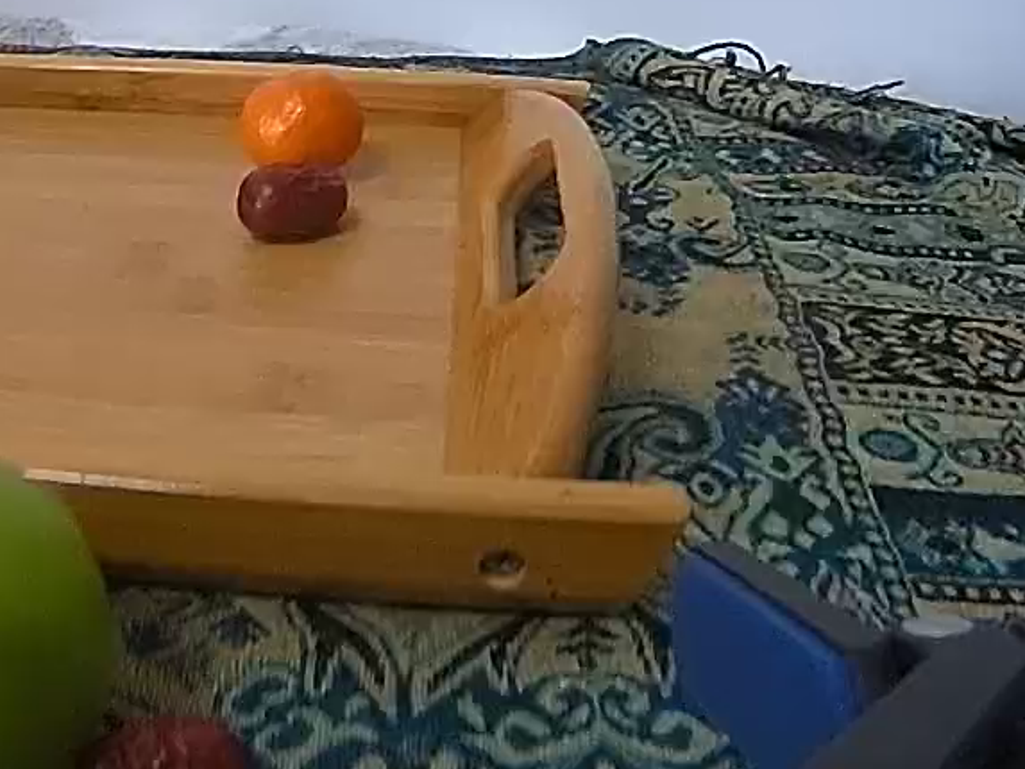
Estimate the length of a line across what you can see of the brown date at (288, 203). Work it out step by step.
Real span ≈ 3.0 cm
Endpoints: (237, 203), (346, 203)
Apparent span = 346 − 237 = 109 px
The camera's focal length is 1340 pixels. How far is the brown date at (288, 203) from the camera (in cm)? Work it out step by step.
Depth = focal length × real span / apparent span = 1340 × 3.0 / 109 = 36.9 cm
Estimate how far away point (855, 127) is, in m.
0.47
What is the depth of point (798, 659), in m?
0.10
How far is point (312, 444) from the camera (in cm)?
27.5
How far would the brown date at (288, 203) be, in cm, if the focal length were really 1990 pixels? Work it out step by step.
Depth = focal length × real span / apparent span = 1990 × 3.0 / 109 = 54.8 cm
